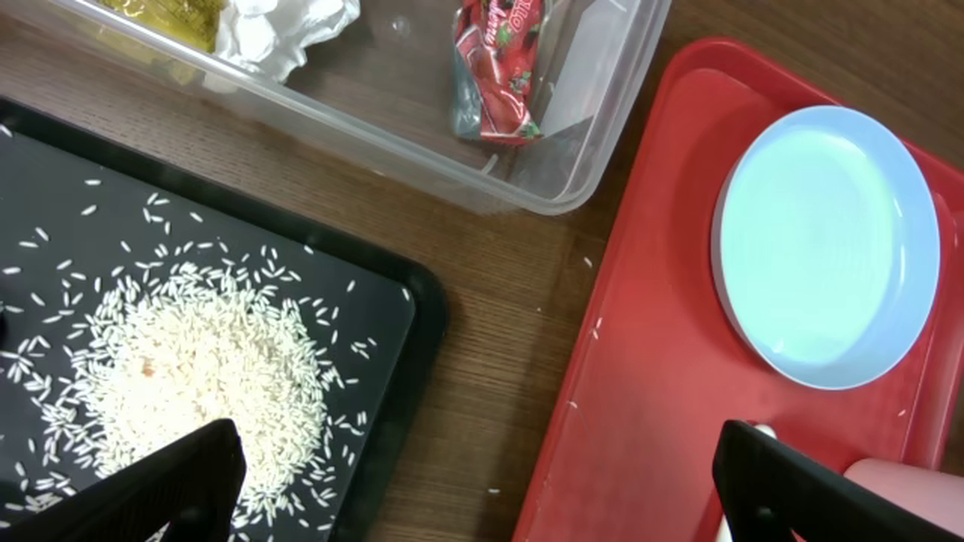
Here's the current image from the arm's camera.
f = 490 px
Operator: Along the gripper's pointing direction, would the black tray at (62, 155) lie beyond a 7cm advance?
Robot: yes
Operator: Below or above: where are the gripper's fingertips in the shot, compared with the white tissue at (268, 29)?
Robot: below
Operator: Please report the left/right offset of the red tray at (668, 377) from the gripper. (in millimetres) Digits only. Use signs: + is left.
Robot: -116
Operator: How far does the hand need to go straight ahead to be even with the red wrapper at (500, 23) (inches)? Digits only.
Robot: 8.2
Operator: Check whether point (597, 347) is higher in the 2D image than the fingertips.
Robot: yes
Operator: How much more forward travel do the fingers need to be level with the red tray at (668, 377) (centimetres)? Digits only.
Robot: 17.4
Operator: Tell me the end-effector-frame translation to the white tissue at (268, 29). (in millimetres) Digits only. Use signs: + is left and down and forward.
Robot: (93, -75, 166)
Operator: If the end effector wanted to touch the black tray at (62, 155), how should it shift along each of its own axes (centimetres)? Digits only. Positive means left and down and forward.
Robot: (19.1, -2.3, 15.0)
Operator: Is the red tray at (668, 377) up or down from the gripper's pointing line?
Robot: down
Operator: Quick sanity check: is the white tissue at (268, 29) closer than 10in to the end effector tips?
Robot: yes
